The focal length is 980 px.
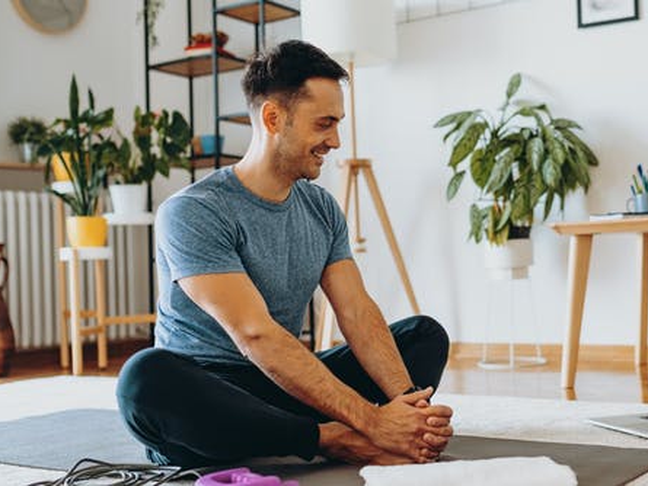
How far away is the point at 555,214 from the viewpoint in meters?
3.97

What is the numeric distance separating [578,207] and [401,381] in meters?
2.26

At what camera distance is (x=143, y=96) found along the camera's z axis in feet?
17.1

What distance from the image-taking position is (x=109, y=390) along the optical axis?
3.28 meters

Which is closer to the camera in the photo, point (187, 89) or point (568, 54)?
point (568, 54)

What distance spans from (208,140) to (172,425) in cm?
311

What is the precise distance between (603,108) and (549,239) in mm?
574

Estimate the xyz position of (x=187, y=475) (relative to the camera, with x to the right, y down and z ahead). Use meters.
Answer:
(-0.24, 0.41, 1.76)

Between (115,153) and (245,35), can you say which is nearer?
(115,153)

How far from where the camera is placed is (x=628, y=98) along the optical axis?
3799mm

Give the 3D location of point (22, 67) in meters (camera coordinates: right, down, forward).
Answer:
(-1.39, -0.81, 4.66)

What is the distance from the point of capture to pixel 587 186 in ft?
12.3

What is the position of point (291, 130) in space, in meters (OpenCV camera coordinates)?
(-0.06, -0.21, 1.88)

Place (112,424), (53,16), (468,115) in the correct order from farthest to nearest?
(53,16), (468,115), (112,424)

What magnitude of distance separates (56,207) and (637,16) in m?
2.64

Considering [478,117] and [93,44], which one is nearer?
[478,117]

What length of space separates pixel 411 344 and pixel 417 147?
2402 mm

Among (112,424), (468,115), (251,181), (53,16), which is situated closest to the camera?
(251,181)

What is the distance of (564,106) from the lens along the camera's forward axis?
395 centimetres

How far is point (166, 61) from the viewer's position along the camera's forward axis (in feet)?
16.3

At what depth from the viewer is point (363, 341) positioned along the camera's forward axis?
194 cm

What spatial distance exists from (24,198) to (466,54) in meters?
2.06

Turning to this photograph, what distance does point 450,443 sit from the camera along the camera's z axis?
2036 millimetres
